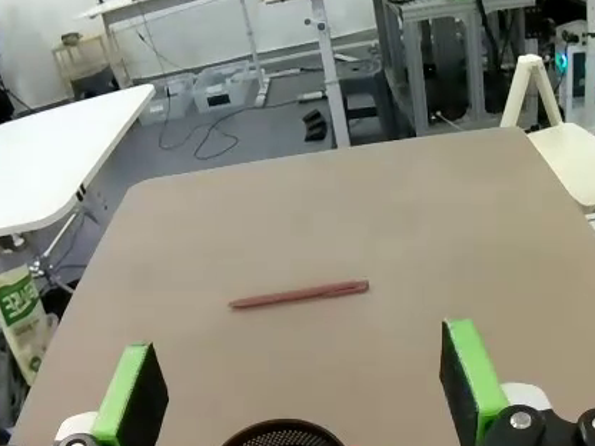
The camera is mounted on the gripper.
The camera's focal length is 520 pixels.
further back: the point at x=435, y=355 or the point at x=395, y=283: point at x=395, y=283
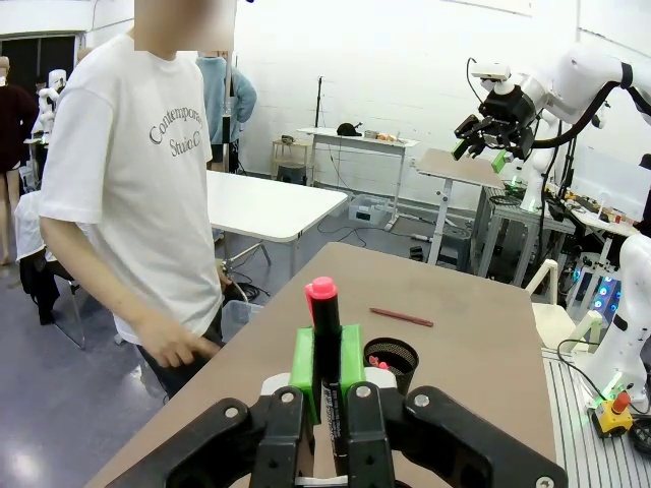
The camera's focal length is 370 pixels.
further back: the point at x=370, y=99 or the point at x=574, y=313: point at x=370, y=99
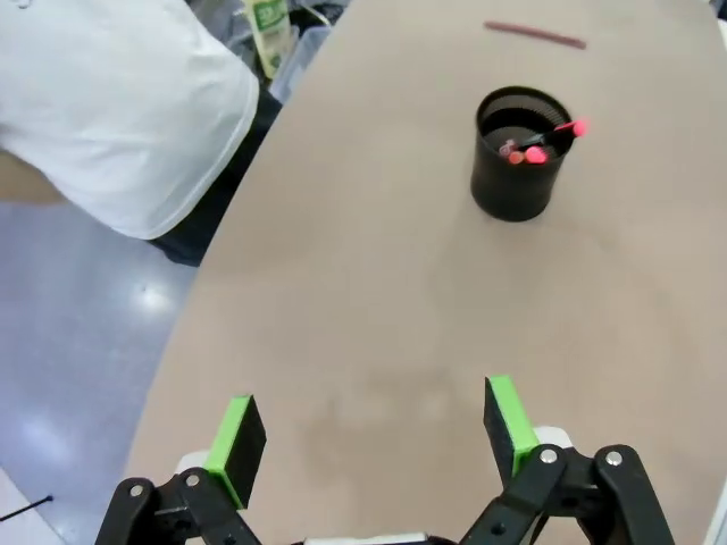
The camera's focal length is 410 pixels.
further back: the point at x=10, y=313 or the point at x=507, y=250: point at x=10, y=313
